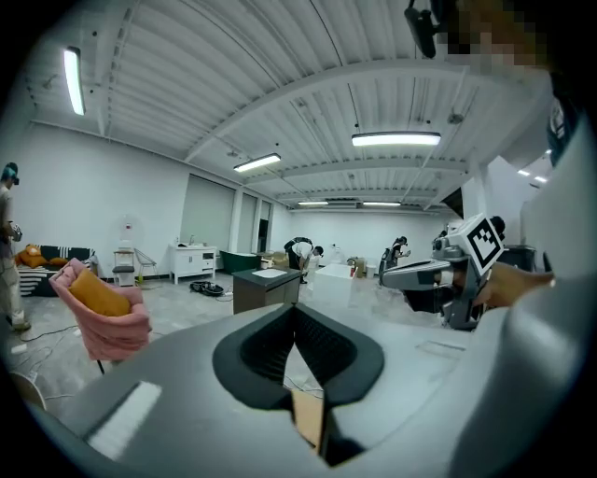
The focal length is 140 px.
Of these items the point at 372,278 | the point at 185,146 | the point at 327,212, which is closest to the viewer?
the point at 185,146

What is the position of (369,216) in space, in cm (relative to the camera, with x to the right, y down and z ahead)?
(297.5, -83.9, 527.7)

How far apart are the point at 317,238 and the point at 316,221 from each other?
76.2 centimetres

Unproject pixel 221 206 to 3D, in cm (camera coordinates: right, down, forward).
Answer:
(-226.2, -91.3, 393.5)

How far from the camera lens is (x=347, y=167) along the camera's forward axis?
270.0 cm

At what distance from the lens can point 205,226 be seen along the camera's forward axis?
354.1cm

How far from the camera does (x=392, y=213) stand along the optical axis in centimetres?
487.7

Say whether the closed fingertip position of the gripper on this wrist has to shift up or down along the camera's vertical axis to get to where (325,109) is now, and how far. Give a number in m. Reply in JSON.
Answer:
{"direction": "up", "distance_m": 1.737}

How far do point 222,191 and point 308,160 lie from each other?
273.0cm

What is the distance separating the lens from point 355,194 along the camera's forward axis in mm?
4243

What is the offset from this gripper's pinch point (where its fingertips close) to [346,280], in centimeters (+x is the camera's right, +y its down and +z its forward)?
(92.0, 75.4, 234.1)

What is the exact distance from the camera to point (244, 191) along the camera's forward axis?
14.991 feet

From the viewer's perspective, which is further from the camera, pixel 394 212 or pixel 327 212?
pixel 327 212

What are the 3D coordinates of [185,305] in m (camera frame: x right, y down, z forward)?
(-1.733, 1.078, 1.733)

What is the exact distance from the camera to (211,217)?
12.054 feet

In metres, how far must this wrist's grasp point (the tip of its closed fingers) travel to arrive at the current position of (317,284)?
2.77

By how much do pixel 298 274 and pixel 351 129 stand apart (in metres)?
2.30

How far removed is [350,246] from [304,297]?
360.4cm

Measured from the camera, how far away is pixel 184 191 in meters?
2.79

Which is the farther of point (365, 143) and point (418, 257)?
point (418, 257)

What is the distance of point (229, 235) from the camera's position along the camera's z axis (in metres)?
4.29

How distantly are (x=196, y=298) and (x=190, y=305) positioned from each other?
289mm

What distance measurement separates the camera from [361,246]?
542.3 centimetres

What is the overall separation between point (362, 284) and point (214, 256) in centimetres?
427.9

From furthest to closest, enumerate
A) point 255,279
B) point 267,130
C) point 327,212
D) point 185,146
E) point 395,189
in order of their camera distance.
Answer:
point 327,212
point 395,189
point 185,146
point 267,130
point 255,279

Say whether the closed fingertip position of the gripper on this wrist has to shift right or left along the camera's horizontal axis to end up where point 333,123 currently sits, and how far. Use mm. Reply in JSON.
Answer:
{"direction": "right", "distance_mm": 541}
